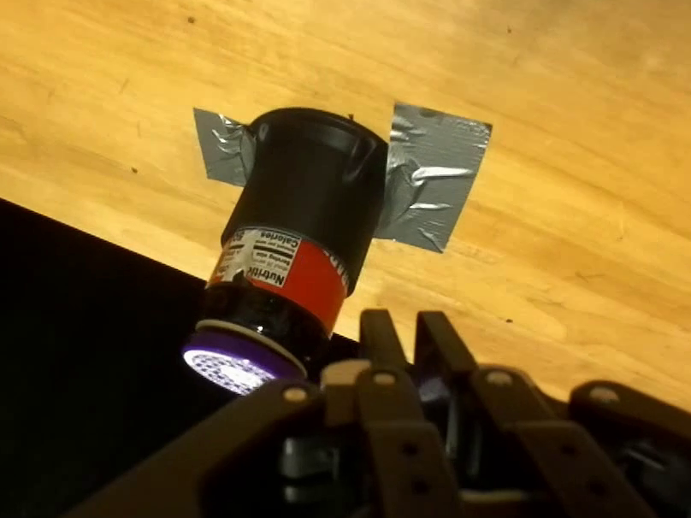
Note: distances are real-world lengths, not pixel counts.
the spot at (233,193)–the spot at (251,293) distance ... 0.154 m
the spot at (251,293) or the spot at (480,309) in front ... the spot at (251,293)
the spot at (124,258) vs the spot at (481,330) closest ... the spot at (481,330)
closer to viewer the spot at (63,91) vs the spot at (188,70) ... the spot at (188,70)
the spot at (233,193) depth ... 0.440 m
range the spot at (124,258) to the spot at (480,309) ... 0.523 m
